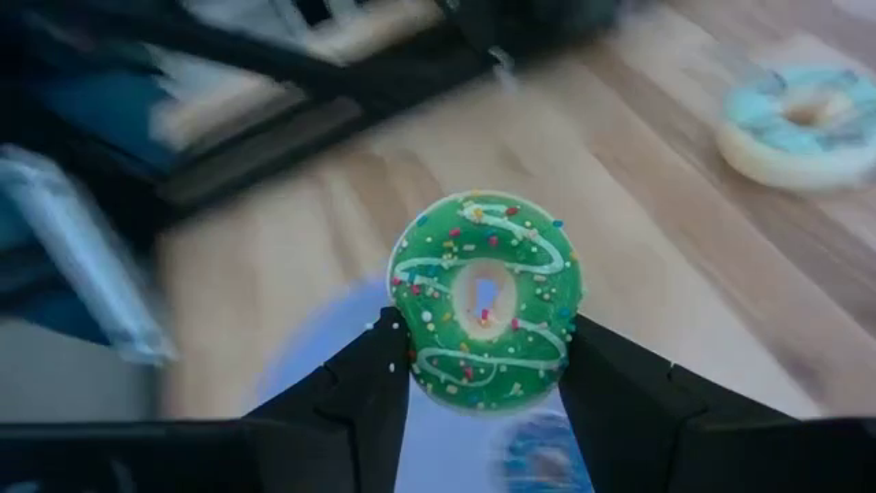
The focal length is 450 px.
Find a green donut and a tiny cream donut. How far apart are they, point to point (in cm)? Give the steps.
Green donut: pixel (485, 238), depth: about 9.2 cm
Tiny cream donut: pixel (798, 129), depth: about 24.4 cm
Difference in the image plane: about 20.0 cm
Depth difference = 24.4 - 9.2 = 15.2 cm
Straight-line distance = sqrt(difference in the image plane^2 + depth difference^2) = sqrt(20.0^2 + 15.2^2) = 25.1 cm
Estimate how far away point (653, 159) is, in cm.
29.0
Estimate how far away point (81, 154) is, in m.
0.299
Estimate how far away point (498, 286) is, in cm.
9.5
